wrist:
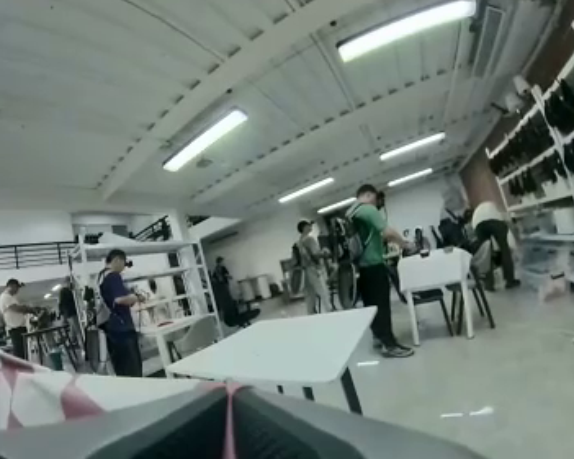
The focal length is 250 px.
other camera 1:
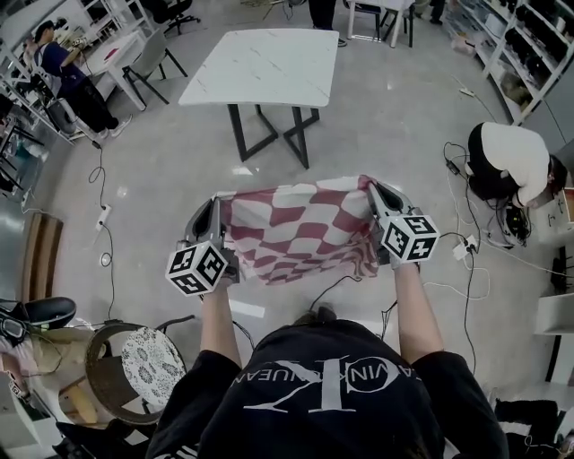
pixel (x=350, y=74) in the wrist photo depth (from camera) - 9.1 feet
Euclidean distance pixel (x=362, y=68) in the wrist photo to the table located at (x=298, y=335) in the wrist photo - 9.8 feet
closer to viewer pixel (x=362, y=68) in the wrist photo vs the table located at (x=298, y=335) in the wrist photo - the table located at (x=298, y=335) in the wrist photo
